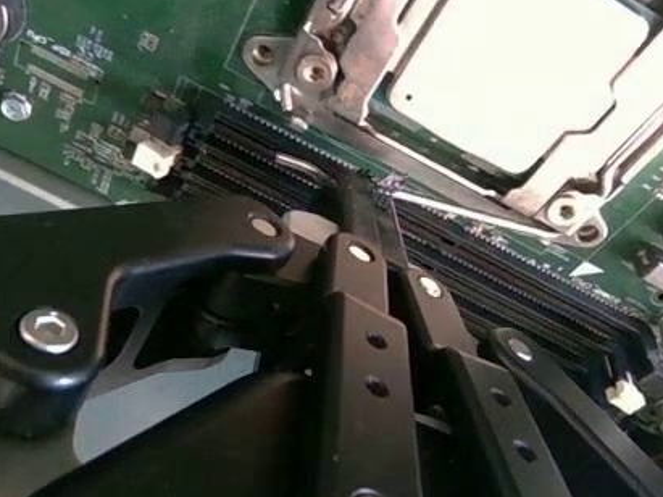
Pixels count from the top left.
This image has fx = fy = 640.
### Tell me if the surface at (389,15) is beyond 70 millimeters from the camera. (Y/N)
Y

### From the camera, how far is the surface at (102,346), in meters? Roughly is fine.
I'd say 0.07 meters.

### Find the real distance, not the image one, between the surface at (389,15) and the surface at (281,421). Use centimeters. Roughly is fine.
It comes to 9 centimeters.

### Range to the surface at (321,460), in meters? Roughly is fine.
About 0.07 meters from the camera.

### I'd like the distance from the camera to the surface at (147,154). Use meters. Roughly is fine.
0.15 meters or so.

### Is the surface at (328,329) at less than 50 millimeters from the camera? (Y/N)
N

